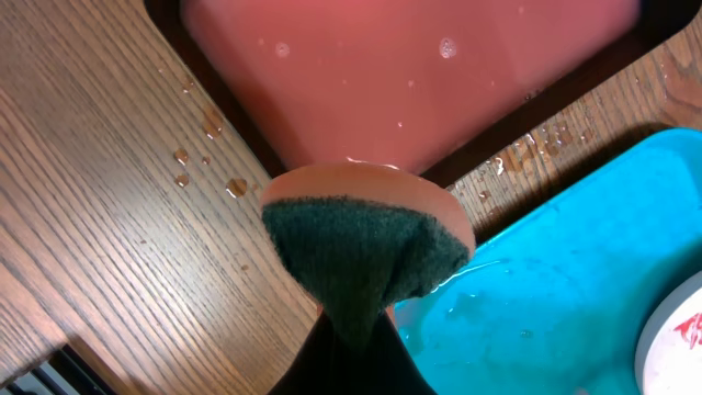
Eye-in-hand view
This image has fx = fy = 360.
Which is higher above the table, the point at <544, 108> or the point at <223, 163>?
The point at <544, 108>
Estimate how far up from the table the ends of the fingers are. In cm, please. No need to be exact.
Roughly 16 cm
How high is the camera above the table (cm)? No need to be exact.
Roughly 24 cm
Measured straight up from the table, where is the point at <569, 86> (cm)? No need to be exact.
Roughly 2 cm
